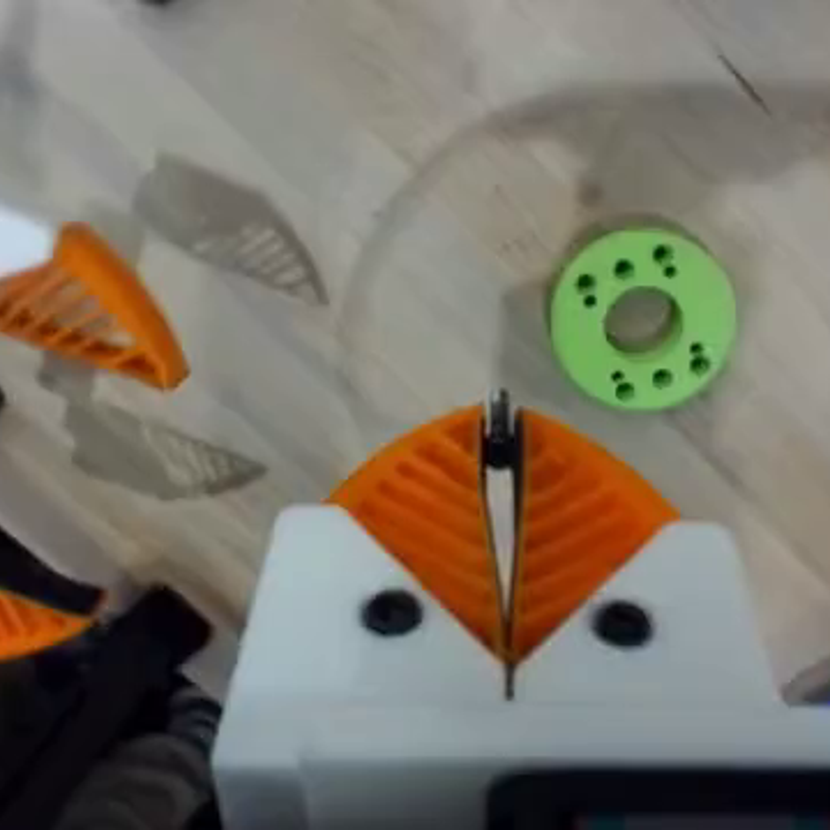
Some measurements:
nearer item, the thin dark screw vs the green round disc: the thin dark screw
the green round disc span across: 8.8 centimetres
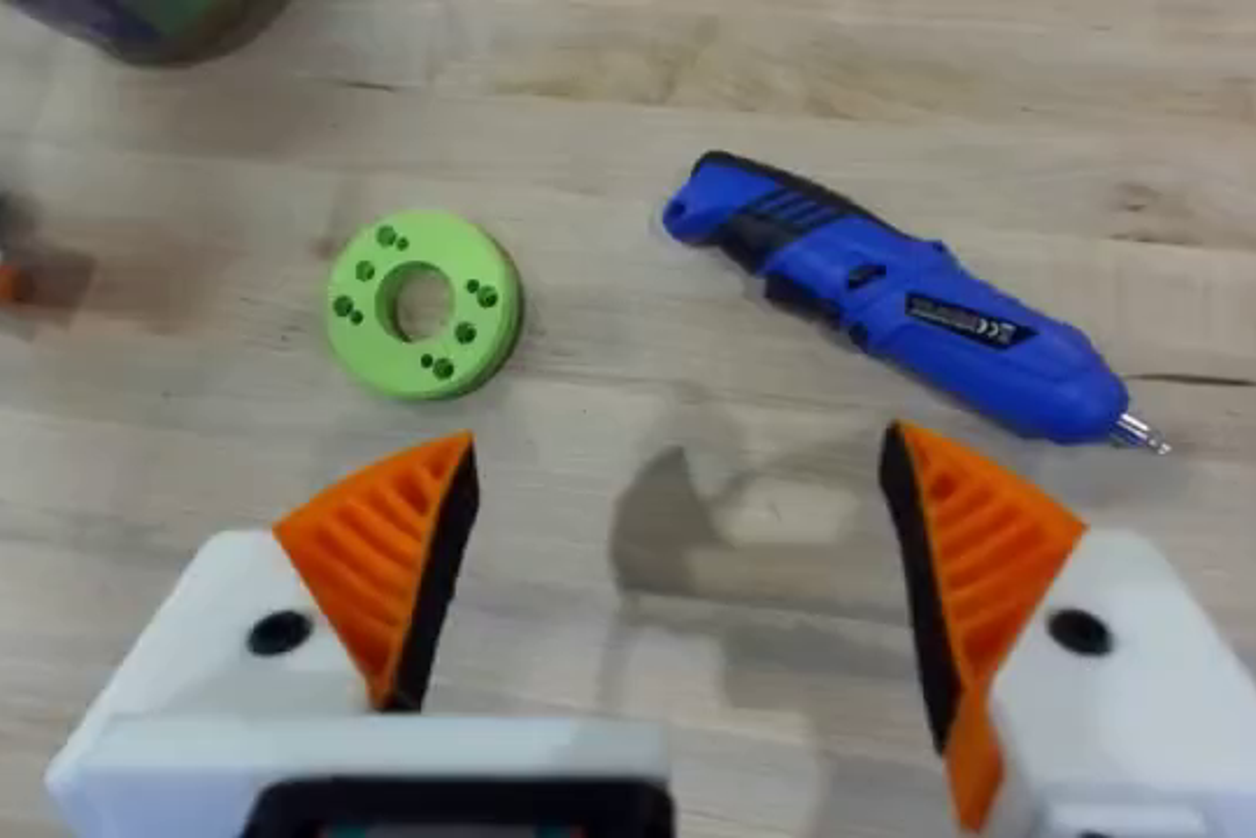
the blue screwdriver span across: 4.9 centimetres
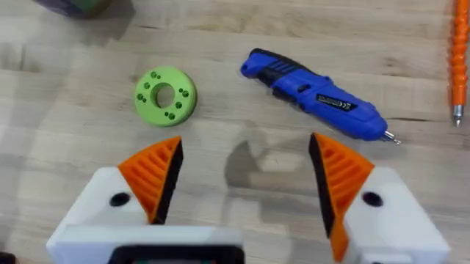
the screwdriver span across: 5.0 centimetres
